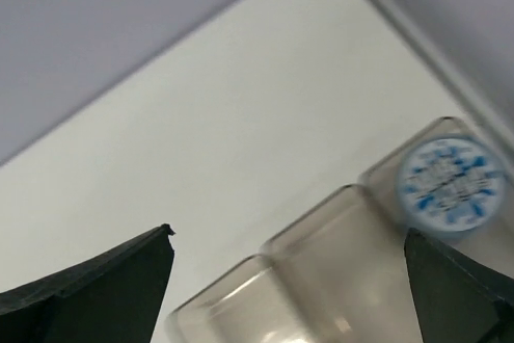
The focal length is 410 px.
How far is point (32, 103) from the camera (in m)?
0.36
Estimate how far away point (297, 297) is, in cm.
31.7
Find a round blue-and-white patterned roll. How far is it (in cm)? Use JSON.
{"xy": [452, 179], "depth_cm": 24.8}
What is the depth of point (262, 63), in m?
0.38
